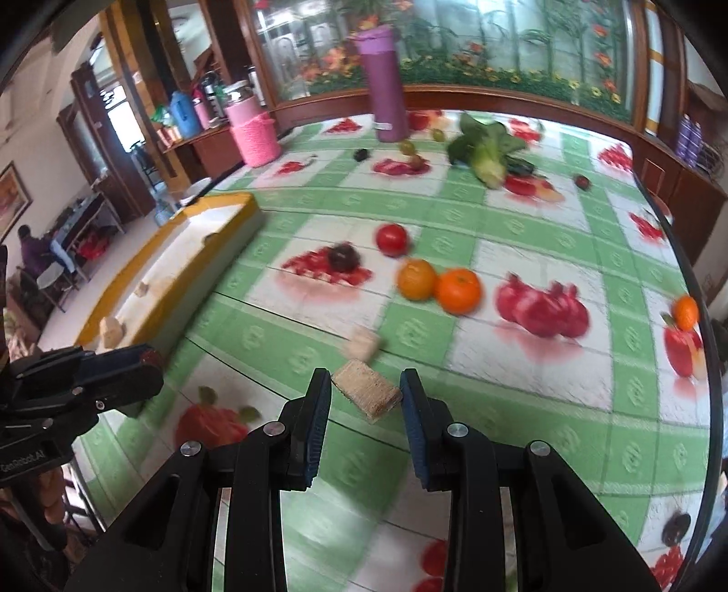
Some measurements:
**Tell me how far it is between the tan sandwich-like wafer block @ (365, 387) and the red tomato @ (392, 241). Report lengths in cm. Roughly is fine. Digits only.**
16

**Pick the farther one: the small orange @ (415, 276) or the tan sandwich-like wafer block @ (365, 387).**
small orange

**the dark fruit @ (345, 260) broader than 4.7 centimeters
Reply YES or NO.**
NO

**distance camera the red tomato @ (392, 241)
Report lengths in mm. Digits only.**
234

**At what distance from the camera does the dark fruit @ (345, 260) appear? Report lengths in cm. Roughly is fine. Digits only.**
24

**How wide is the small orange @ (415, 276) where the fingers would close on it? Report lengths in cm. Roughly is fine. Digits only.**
3

